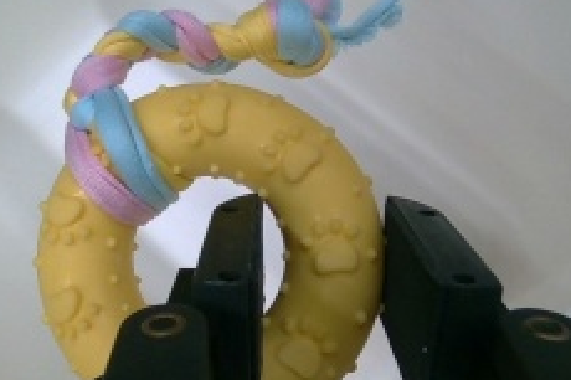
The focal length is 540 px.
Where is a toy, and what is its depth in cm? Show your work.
Position in the image: (224, 130)
Endpoints: (67, 159), (368, 185)
Size in pixels = √((368 − 67)² + (185 − 159)²) = 302 px
True size ≈ 5.4 cm
Distance = focal length × true size / size in pixels = 540 × 5.4 / 302 = 9.7 cm
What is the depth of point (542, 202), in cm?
20.8
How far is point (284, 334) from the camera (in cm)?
9.5
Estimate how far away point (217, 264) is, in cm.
8.1
